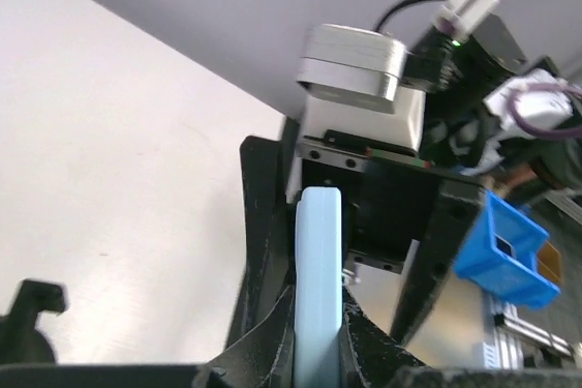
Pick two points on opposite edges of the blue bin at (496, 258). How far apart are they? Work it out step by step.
True span ~ 18.6 cm
Edges: (495, 294), (534, 222)
Span in pixels = sqrt((534 - 495)**2 + (294 - 222)**2) = 82 px
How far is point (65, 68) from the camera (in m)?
0.526
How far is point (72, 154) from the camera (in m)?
0.488
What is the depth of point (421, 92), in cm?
18.7
